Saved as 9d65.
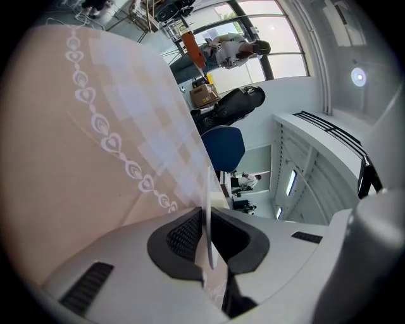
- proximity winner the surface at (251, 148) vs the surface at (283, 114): surface at (283, 114)
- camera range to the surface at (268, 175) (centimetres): 419.7
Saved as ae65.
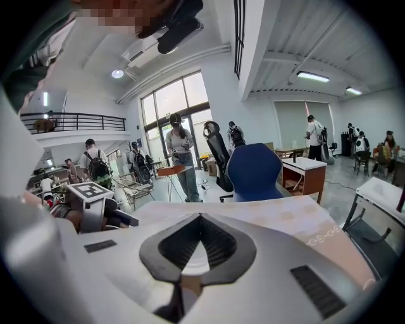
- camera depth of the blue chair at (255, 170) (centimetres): 72.4
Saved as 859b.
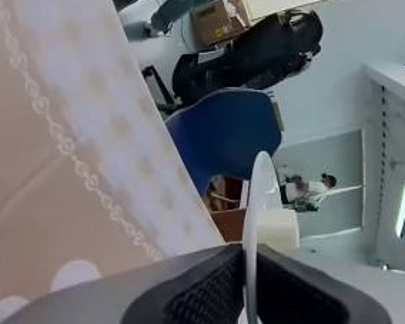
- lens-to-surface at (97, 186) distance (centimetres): 24.6
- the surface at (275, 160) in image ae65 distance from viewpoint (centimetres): 65.1
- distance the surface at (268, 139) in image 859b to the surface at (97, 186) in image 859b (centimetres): 84.0
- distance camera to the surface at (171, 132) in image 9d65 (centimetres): 13.7
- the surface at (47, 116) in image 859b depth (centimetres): 20.1
